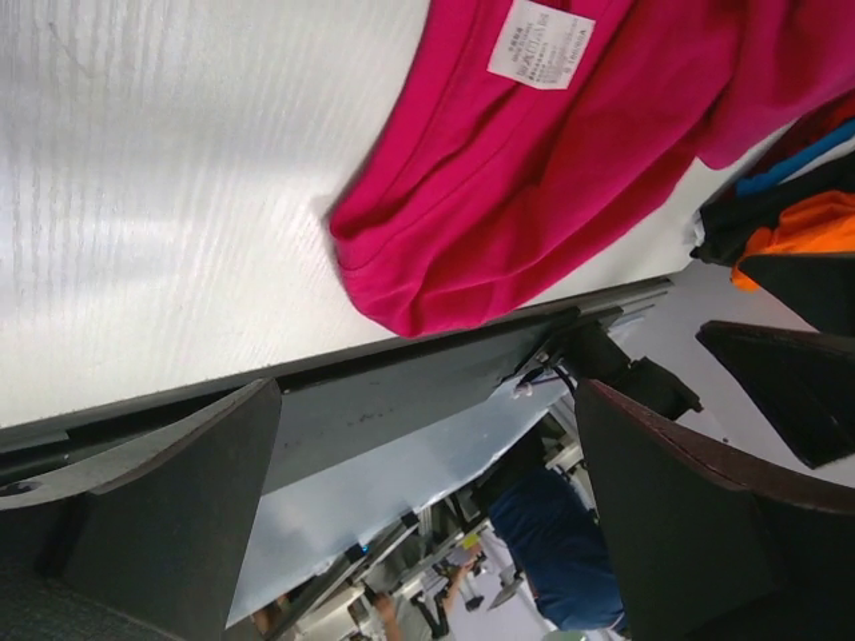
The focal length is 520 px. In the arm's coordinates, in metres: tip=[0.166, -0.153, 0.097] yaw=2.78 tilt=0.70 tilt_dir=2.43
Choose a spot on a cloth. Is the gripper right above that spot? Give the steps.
Cloth: at (497, 180)
Spot straight below the gripper: (270, 216)
Gap right in the image: about 0.101 m
Gap up in the image: about -0.042 m (measured in the arm's xy plane; from this camera angle, the point appears above the landing spot)
Image right, in the arm's axes = (cos(yaw), sin(yaw)) = (cos(2.78), sin(2.78)) = (-0.935, 0.354)
Image up, in the arm's axes = (-sin(yaw), cos(yaw)) = (-0.354, -0.935)
Move = gap right * image right + gap up * image up = 0.101 * (-0.935, 0.354) + (-0.042) * (-0.354, -0.935) = (-0.080, 0.075) m
Target = tip + move = (0.166, -0.153) + (-0.080, 0.075) = (0.086, -0.078) m
Length of the move = sqrt((-0.080)^2 + 0.075^2) = 0.110 m
Lined up (within 0.02 m)? 0.110 >= 0.02, so no
